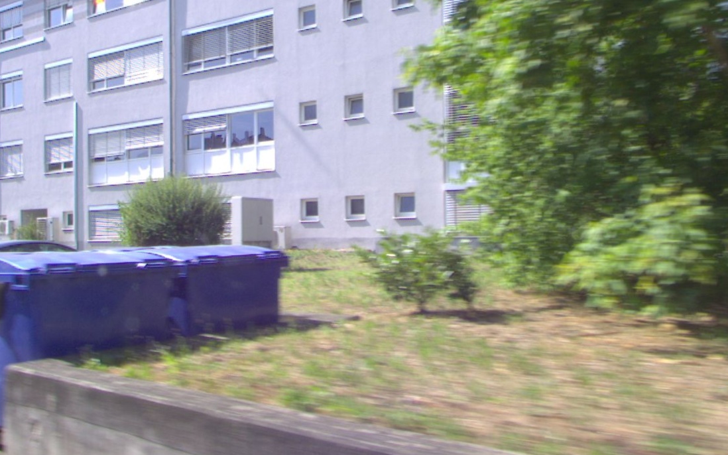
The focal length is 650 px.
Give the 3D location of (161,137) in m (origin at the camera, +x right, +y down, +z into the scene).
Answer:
(-7.81, -3.33, 24.45)

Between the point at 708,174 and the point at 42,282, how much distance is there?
4504 millimetres

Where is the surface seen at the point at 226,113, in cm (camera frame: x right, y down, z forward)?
(-494, -392, 2297)

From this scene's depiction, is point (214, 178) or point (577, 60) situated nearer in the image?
point (577, 60)

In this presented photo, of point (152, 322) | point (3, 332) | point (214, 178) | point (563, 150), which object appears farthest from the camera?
point (214, 178)

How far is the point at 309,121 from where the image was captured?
21.5 metres

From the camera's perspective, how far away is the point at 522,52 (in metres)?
4.51

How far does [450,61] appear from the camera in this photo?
504 cm

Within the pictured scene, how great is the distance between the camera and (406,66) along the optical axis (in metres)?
5.26

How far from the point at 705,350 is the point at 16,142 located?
100 feet

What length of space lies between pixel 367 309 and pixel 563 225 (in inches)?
84.0

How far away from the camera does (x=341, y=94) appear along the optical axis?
20793mm

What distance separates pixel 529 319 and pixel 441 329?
3.50ft

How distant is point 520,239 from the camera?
21.9 ft

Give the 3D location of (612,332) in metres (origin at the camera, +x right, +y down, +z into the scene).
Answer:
(1.80, 0.74, 4.95)

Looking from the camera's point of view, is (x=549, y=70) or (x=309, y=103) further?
(x=309, y=103)

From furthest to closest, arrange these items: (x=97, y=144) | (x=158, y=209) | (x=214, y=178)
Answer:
1. (x=97, y=144)
2. (x=214, y=178)
3. (x=158, y=209)

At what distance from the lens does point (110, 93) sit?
25679mm

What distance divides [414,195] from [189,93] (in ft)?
31.7

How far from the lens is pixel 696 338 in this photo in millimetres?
4718

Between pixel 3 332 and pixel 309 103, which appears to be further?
pixel 309 103

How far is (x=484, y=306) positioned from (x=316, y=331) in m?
2.28

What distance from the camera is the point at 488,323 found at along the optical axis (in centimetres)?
556
